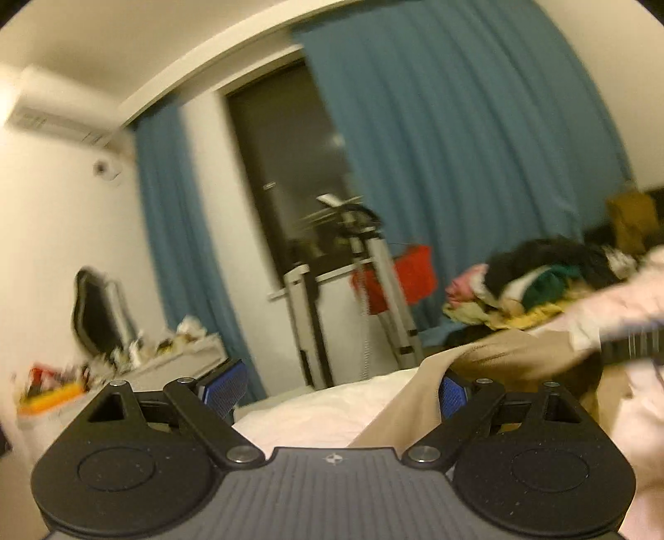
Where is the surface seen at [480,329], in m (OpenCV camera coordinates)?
(0.568, 0.153, 1.098)

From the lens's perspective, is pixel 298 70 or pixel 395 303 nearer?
pixel 395 303

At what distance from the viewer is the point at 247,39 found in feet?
4.515

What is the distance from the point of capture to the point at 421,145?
1.399 m

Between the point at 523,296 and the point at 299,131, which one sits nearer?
the point at 523,296

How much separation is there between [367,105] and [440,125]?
1.301 feet

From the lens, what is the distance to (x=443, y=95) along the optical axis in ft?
4.432

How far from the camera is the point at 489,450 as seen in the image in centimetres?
5.6

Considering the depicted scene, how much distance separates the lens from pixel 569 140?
1197mm

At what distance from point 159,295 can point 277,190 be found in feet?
3.392

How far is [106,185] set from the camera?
4.859 feet

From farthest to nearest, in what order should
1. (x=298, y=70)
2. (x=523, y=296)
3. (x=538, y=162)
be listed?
(x=298, y=70) → (x=538, y=162) → (x=523, y=296)

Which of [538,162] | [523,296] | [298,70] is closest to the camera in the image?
[523,296]

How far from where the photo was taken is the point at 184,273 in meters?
1.777

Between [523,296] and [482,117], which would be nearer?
[523,296]

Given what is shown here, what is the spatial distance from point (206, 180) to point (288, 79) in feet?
2.929

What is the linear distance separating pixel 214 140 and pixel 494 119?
5.600 feet

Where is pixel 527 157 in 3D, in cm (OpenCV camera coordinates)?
(100.5, -68.9, 127.0)

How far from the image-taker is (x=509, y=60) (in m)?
1.203

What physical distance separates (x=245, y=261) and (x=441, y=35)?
1854 millimetres

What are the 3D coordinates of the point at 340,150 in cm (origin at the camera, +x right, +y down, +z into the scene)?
(3.8, -84.3, 174.3)

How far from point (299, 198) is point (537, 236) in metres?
1.404

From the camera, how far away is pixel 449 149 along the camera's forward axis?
137.8cm
